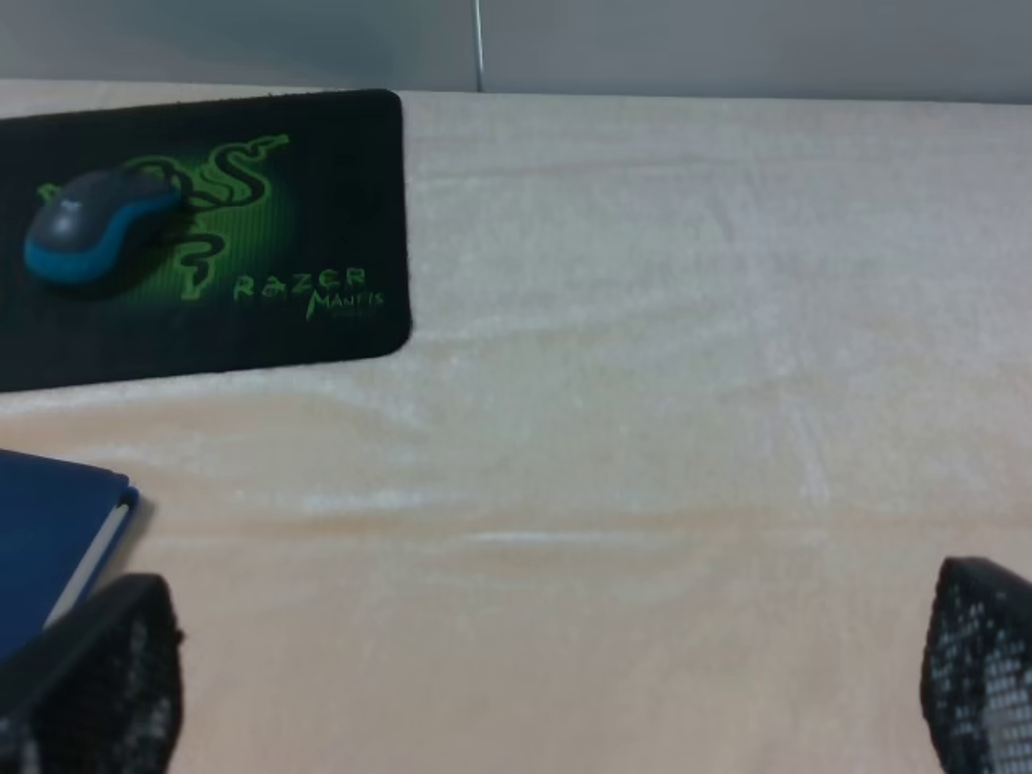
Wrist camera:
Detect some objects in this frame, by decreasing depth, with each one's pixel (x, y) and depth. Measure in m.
black mouse pad: [291, 245]; 0.535 m
blue computer mouse: [89, 229]; 0.496 m
blue notebook: [60, 521]; 0.414 m

